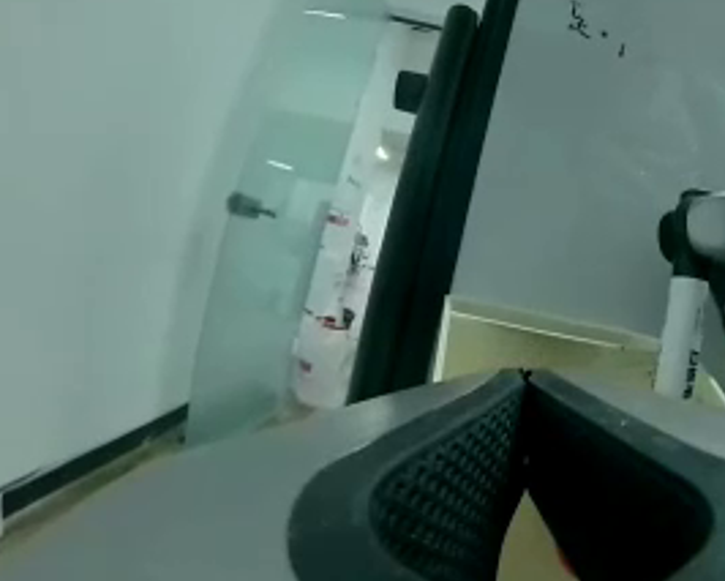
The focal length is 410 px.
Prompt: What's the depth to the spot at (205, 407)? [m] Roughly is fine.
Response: The depth is 1.87 metres.

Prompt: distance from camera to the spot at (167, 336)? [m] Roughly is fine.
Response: The spot at (167, 336) sits about 1.65 metres away.

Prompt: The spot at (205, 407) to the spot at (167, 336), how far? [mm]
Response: It's about 387 millimetres.

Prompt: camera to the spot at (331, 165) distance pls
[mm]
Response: It's roughly 2329 millimetres from the lens.

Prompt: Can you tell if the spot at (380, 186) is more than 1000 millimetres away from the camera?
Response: yes

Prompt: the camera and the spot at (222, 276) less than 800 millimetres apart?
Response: no

